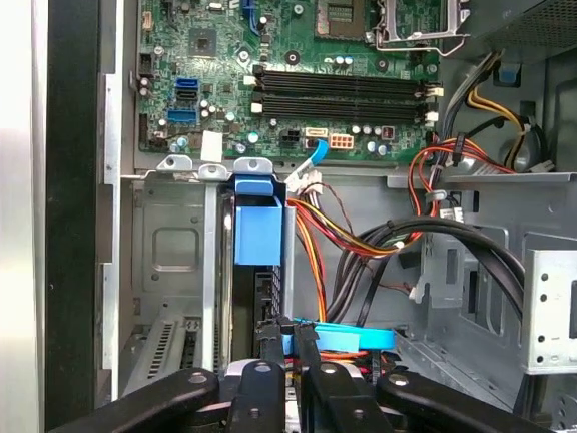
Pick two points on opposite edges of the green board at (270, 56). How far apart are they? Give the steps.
True size: about 23.6 cm
Edges: (145, 56), (437, 56)
Size in pixels = 437 - 145 = 292 px
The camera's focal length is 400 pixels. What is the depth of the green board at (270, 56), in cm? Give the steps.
Distance from the camera = focal length * true size / size in pixels = 400 * 23.6 / 292 = 32.3 cm
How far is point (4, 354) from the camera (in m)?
0.317
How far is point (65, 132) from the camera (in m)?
0.152
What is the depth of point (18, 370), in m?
0.319
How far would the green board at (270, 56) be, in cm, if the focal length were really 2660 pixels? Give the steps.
Distance from the camera = focal length * true size / size in pixels = 2660 * 23.6 / 292 = 215.0 cm
